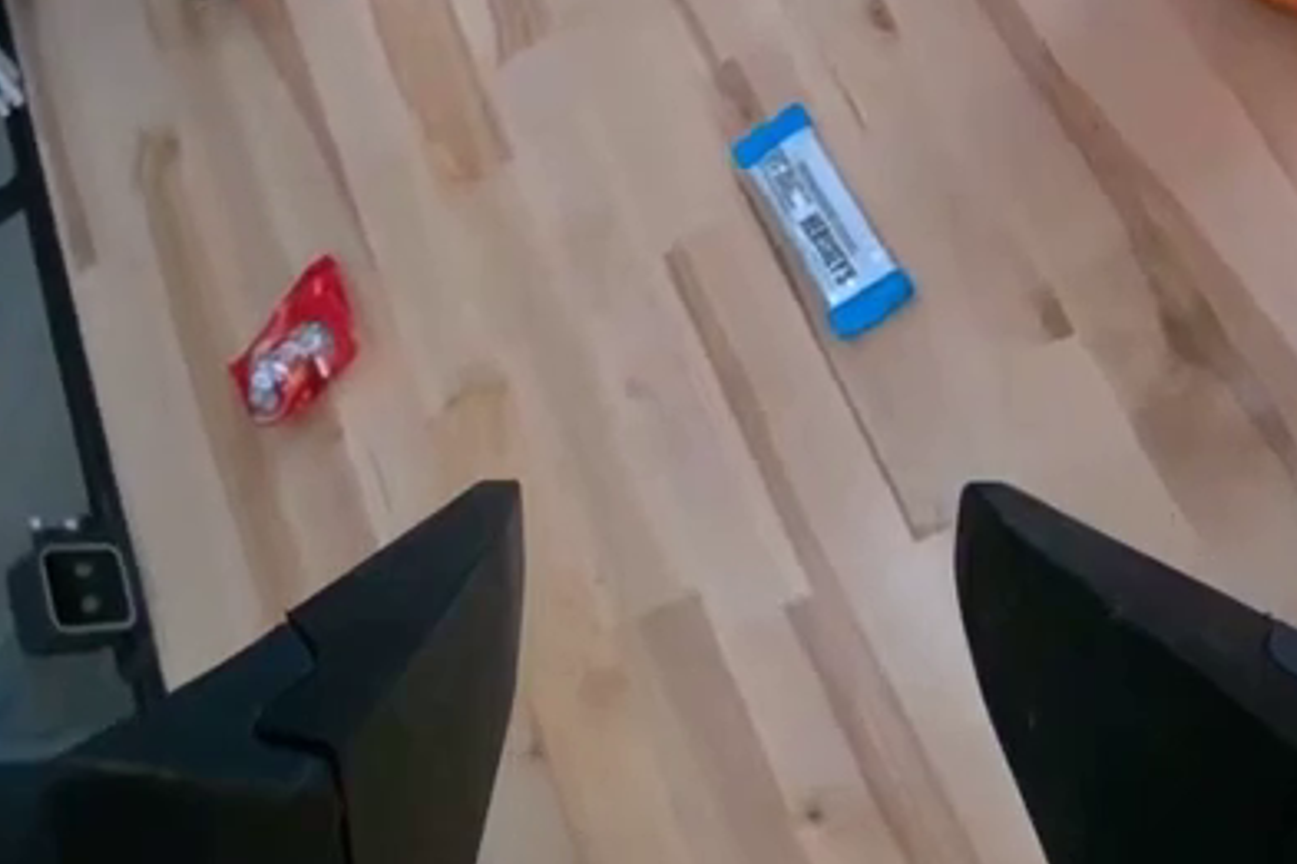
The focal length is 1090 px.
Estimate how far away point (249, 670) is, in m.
0.07
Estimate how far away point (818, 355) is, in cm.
43.6
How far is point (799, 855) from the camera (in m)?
0.41
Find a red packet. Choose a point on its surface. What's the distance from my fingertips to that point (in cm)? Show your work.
Where the fingertips would meet: pixel (771, 543), depth ≈ 10.9 cm
Red packet: pixel (299, 352), depth ≈ 51.5 cm
Ahead = object depth - fingertip depth = 51.5 - 10.9 = 40.6 cm
Right of the fingertips ≈ -18.5 cm
Down from the fingertips ≈ -2.2 cm
Straight-line distance = √(ahead² + right² + down²) = √(40.6² + (-18.5)² + (-2.2)²) = 44.7 cm
